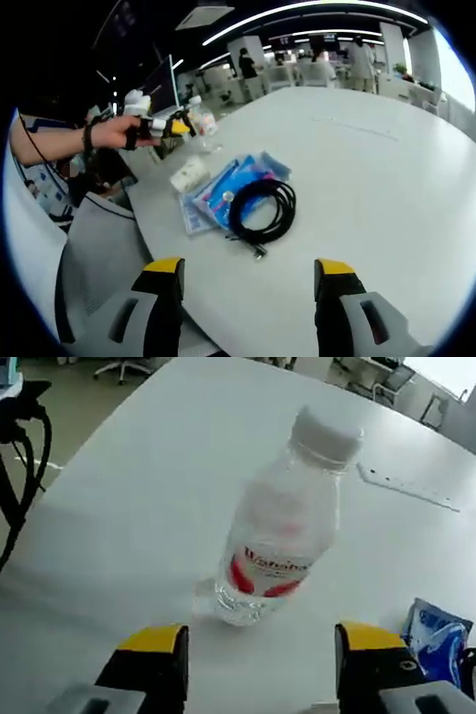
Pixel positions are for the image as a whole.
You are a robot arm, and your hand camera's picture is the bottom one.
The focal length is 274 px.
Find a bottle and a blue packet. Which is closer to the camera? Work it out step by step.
Bottle: at (280, 529), depth ≈ 13.2 cm
Blue packet: at (436, 632), depth ≈ 20.5 cm
Comparison: 13.2 < 20.5
Closer: bottle
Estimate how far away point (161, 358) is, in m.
2.330
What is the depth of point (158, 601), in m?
0.207
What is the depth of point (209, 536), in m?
0.273
